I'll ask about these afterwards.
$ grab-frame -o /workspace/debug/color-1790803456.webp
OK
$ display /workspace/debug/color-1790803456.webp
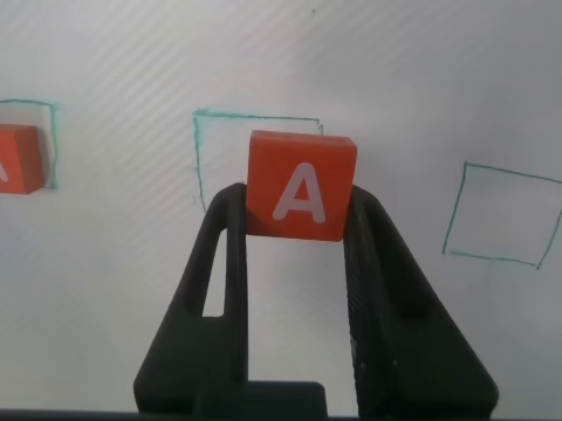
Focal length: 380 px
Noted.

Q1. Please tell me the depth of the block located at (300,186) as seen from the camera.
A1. 10.7 cm

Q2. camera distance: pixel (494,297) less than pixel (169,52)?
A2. No

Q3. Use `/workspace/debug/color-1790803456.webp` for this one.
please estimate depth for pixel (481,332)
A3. 20.5 cm

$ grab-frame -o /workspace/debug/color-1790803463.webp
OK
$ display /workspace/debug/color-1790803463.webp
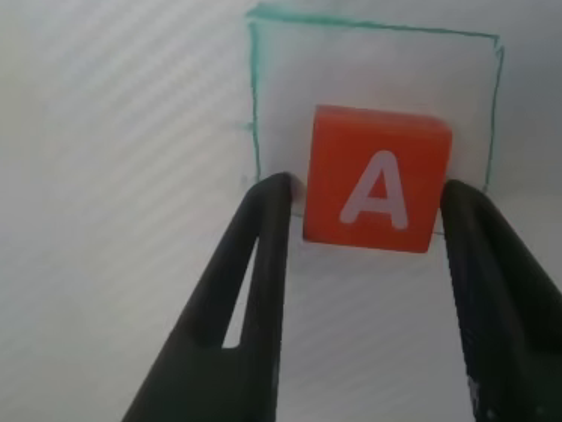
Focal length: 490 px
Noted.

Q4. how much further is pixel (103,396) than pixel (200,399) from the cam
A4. 8.8 cm

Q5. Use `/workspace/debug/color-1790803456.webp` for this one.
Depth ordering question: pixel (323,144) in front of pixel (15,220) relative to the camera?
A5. Yes

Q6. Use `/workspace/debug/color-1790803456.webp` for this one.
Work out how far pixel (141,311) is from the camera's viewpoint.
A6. 20.4 cm

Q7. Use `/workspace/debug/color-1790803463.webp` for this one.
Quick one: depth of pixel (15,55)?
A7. 11.8 cm

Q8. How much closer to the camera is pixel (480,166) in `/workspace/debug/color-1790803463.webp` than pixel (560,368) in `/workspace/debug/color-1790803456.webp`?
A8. 9.5 cm

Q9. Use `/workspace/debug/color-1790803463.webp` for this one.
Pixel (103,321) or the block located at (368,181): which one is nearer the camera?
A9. The block located at (368,181)

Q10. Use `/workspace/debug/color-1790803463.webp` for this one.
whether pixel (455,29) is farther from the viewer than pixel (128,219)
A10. No

